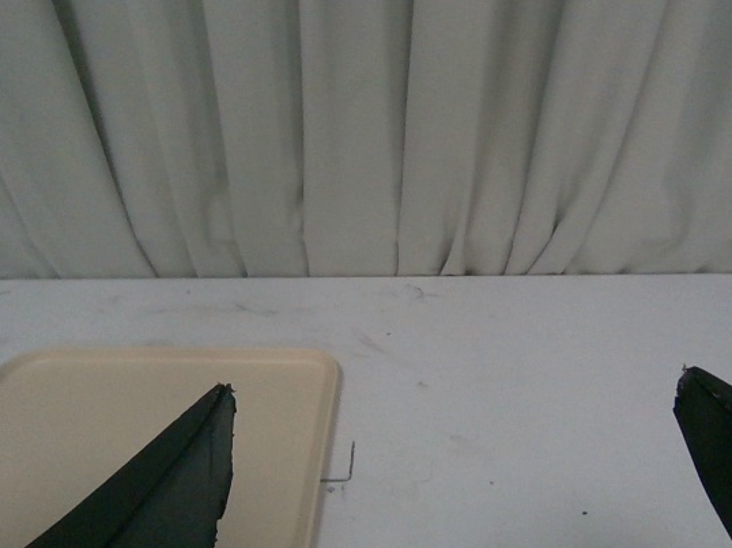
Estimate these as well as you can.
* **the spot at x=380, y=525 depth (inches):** 14
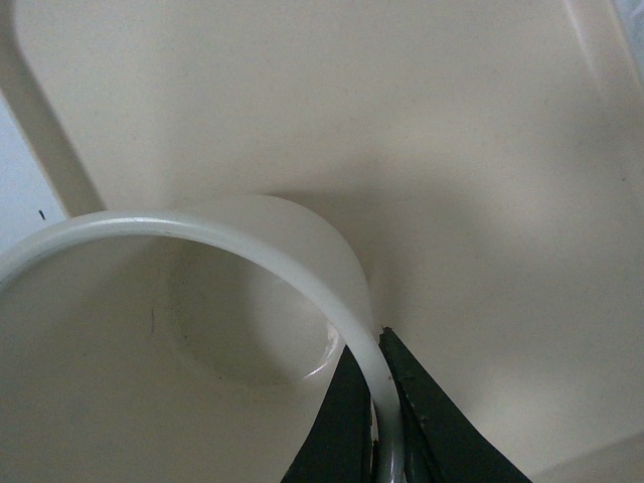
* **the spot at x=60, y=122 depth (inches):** 6
